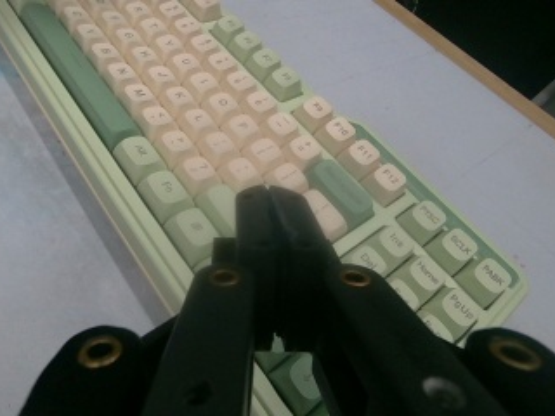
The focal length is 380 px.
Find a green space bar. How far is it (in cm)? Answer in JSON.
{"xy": [108, 117], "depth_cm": 18.2}
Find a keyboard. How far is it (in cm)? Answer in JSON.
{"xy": [189, 120], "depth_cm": 19.3}
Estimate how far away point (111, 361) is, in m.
0.057
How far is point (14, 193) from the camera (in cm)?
17.7
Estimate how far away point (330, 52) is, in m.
0.336
